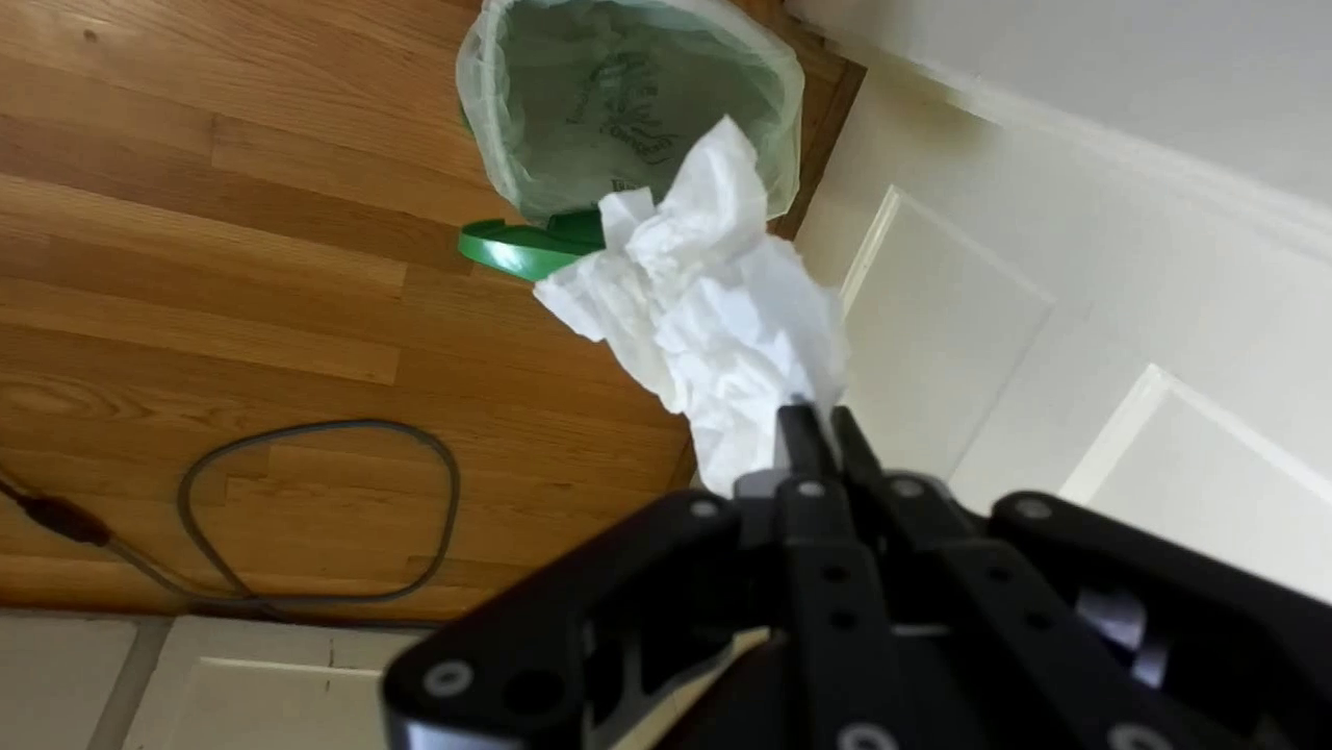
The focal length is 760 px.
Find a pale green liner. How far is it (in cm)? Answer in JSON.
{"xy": [484, 98], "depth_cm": 59.6}
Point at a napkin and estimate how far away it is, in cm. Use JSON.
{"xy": [717, 301], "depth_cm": 17.6}
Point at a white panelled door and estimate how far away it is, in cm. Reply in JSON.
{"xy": [957, 301], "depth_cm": 68.8}
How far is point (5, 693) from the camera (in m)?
0.910
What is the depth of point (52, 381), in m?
0.869
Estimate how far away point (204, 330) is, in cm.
87.6
